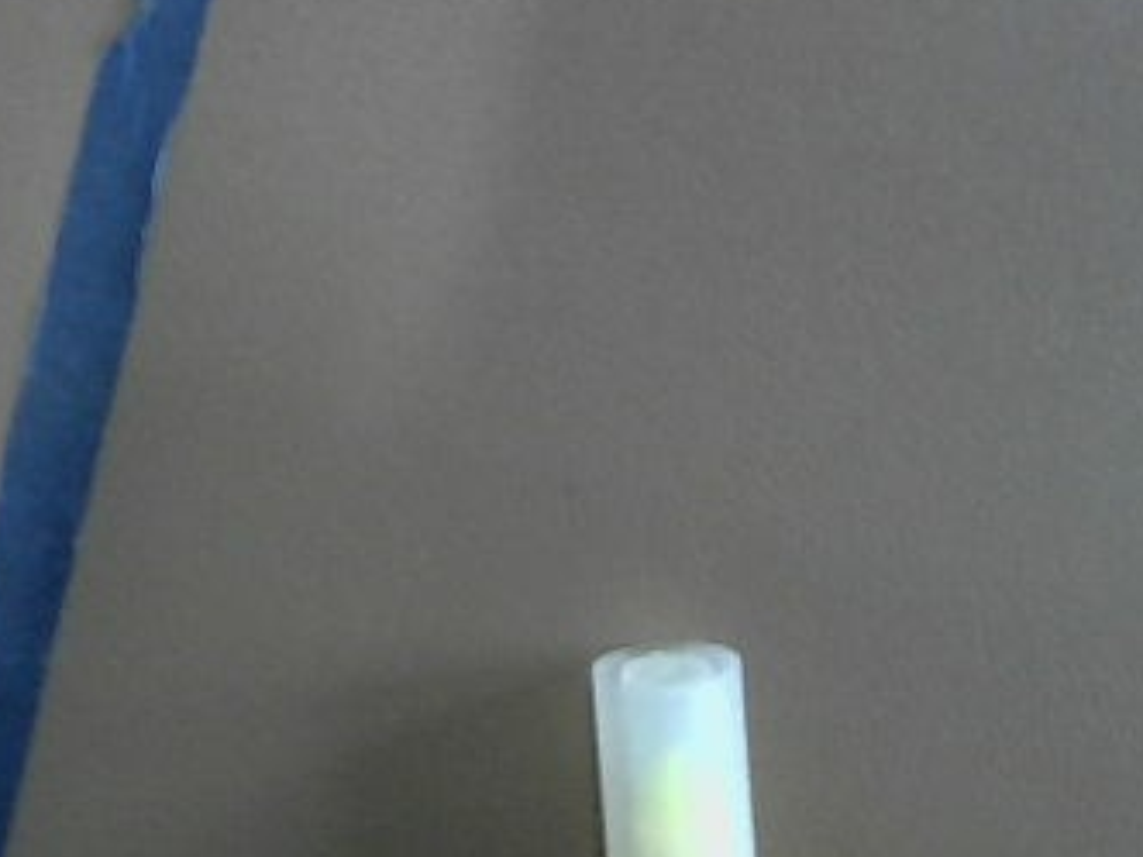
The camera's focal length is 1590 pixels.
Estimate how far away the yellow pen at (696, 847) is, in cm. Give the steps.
Actual size ≈ 1.6 cm
Edges: (609, 854), (753, 844)
Size in pixels = sqrt((753 - 609)^2 + (854 - 844)^2) = 144 px
Distance = focal length * actual size / size in pixels = 1590 * 1.6 / 144 = 17.7 cm
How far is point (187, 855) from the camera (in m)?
0.175
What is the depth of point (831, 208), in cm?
17.5
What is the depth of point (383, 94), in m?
0.173
